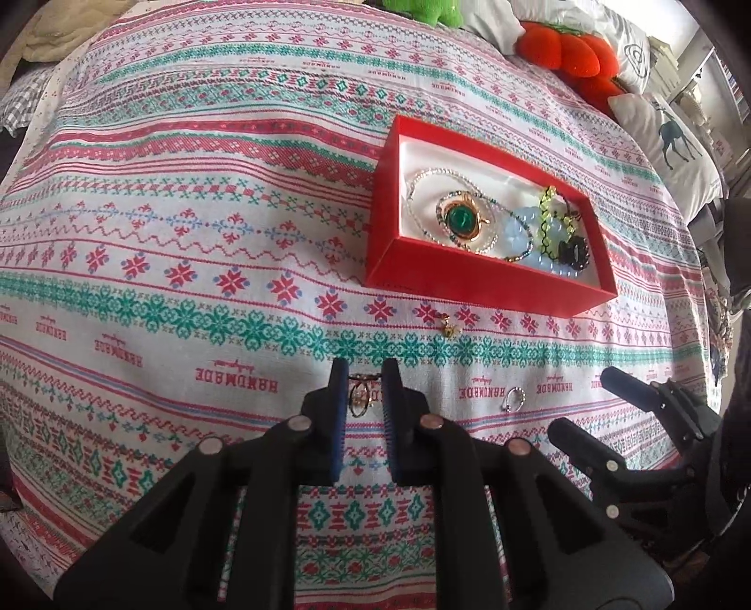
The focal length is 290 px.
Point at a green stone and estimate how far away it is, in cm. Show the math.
Pixel: (460, 219)
Endpoints: (449, 209), (474, 230)
Span in the image = sqrt((474 - 449)**2 + (230 - 209)**2) = 33 px
Real span ~ 1.7 cm
Distance from the camera = focal length * real span / span in the image = 290 * 1.7 / 33 = 14.9 cm
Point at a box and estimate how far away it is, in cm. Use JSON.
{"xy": [402, 261], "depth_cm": 13.6}
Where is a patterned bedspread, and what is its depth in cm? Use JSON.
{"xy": [183, 221], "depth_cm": 13.6}
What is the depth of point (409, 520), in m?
0.12
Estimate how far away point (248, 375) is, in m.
0.13
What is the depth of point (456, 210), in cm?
14.2
